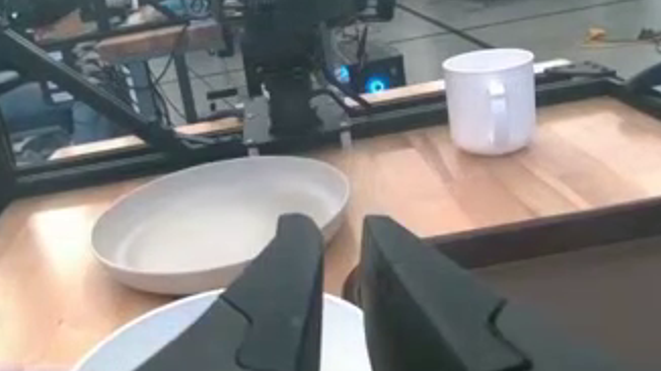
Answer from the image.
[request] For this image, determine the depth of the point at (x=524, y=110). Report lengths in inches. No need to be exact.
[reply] 26 in
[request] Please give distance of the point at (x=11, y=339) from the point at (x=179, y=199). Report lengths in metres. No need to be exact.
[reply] 0.23 m
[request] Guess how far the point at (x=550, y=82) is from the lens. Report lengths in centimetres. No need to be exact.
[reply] 78 cm
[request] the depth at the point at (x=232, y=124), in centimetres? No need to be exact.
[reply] 81 cm
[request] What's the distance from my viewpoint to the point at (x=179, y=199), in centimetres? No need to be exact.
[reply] 65 cm
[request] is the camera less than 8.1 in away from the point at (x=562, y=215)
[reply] no
